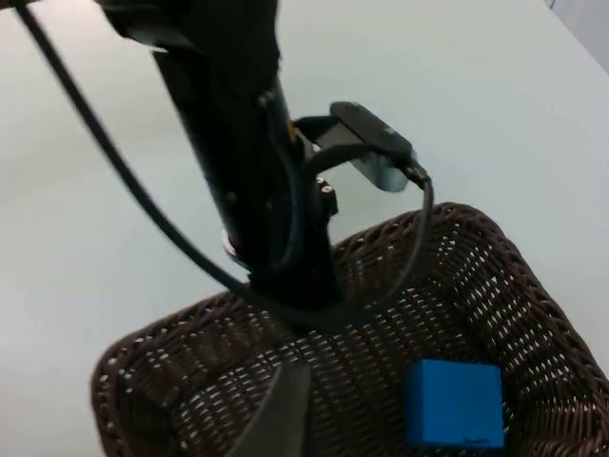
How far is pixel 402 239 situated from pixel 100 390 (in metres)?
0.23

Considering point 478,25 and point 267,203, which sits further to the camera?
point 478,25

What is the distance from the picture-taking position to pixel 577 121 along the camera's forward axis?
0.59 m

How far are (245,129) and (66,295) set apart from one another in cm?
28.3

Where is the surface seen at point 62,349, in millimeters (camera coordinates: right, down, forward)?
(-188, 82, 456)

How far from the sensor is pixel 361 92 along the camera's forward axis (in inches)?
23.54

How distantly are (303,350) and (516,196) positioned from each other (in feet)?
0.84

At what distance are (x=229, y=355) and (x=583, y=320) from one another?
0.972ft

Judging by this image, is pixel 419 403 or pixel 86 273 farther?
pixel 86 273

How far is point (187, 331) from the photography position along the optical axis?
38.6 centimetres

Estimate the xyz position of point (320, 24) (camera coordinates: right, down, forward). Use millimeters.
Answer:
(19, -243, 642)

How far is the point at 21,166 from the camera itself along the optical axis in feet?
1.76

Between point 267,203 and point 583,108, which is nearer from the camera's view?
point 267,203

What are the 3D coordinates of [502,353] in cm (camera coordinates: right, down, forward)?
(15.2, 8.3, 44.5)

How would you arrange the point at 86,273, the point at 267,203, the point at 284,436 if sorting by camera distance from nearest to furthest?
1. the point at 284,436
2. the point at 267,203
3. the point at 86,273

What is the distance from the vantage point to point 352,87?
1.973ft

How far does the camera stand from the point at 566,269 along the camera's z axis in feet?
1.68

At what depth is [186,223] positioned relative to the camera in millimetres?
515

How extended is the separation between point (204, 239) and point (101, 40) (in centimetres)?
26.7

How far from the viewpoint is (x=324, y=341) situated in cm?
45.8

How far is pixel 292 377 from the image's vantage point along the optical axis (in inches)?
4.25

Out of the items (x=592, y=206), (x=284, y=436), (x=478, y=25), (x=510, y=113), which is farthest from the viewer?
(x=478, y=25)

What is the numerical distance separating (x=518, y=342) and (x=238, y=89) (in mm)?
290
